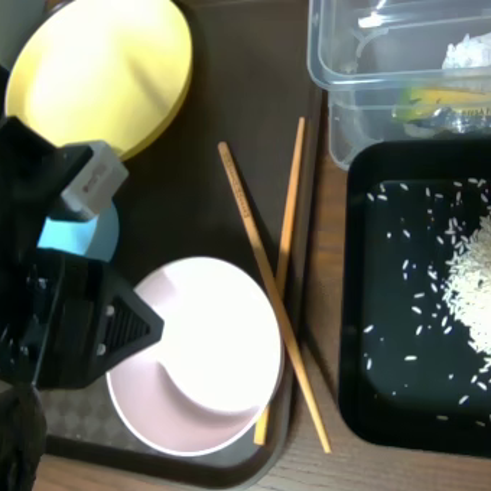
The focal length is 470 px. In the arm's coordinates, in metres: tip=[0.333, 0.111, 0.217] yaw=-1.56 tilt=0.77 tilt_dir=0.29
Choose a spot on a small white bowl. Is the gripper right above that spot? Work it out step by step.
Small white bowl: pixel (194, 387)
Spot straight below the gripper: (360, 413)
Error right in the picture: about -0.114 m
Error up in the picture: about 0.016 m
Picture right, in the arm's axes = (cos(yaw), sin(yaw)) = (cos(-1.56), sin(-1.56)) = (0.011, -1.000)
Picture up, in the arm's axes = (-sin(yaw), cos(yaw)) = (1.000, 0.011)
Move = error right * picture right + error up * picture up = -0.114 * (0.011, -1.000) + 0.016 * (1.000, 0.011) = (0.015, 0.114) m
Goal = tip + move = (0.333, 0.111) + (0.015, 0.114) = (0.348, 0.225) m
Length of the move = sqrt(0.015^2 + 0.114^2) = 0.115 m
Lined up (within 0.02 m)? 0.115 >= 0.02, so no
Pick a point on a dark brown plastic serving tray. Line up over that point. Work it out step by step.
Dark brown plastic serving tray: pixel (403, 410)
Spot straight below the gripper: (360, 413)
Error right in the picture: about 0.027 m
Error up in the picture: about 0.002 m
Picture right, in the arm's axes = (cos(yaw), sin(yaw)) = (cos(-1.56), sin(-1.56)) = (0.011, -1.000)
Picture up, in the arm's axes = (-sin(yaw), cos(yaw)) = (1.000, 0.011)
Move = error right * picture right + error up * picture up = 0.027 * (0.011, -1.000) + 0.002 * (1.000, 0.011) = (0.002, -0.027) m
Goal = tip + move = (0.333, 0.111) + (0.002, -0.027) = (0.335, 0.084) m
Length of the move = sqrt(0.002^2 + (-0.027)^2) = 0.027 m
Lined up already (within 0.02 m)? 0.027 >= 0.02, so no
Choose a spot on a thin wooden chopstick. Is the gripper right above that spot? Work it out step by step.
Thin wooden chopstick: pixel (312, 405)
Spot straight below the gripper: (360, 413)
Error right in the picture: about -0.030 m
Error up in the picture: about 0.005 m
Picture right, in the arm's axes = (cos(yaw), sin(yaw)) = (cos(-1.56), sin(-1.56)) = (0.011, -1.000)
Picture up, in the arm's axes = (-sin(yaw), cos(yaw)) = (1.000, 0.011)
Move = error right * picture right + error up * picture up = -0.030 * (0.011, -1.000) + 0.005 * (1.000, 0.011) = (0.005, 0.030) m
Goal = tip + move = (0.333, 0.111) + (0.005, 0.030) = (0.338, 0.141) m
Length of the move = sqrt(0.005^2 + 0.030^2) = 0.030 m
Lined up (within 0.02 m)? 0.030 >= 0.02, so no
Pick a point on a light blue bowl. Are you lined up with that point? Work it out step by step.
Light blue bowl: pixel (85, 239)
Spot straight below the gripper: (360, 413)
Error right in the picture: about -0.192 m
Error up in the picture: about 0.122 m
Picture right, in the arm's axes = (cos(yaw), sin(yaw)) = (cos(-1.56), sin(-1.56)) = (0.011, -1.000)
Picture up, in the arm's axes = (-sin(yaw), cos(yaw)) = (1.000, 0.011)
Move = error right * picture right + error up * picture up = -0.192 * (0.011, -1.000) + 0.122 * (1.000, 0.011) = (0.120, 0.193) m
Goal = tip + move = (0.333, 0.111) + (0.120, 0.193) = (0.453, 0.304) m
Length of the move = sqrt(0.120^2 + 0.193^2) = 0.227 m
Lined up (within 0.02 m)? 0.227 >= 0.02, so no
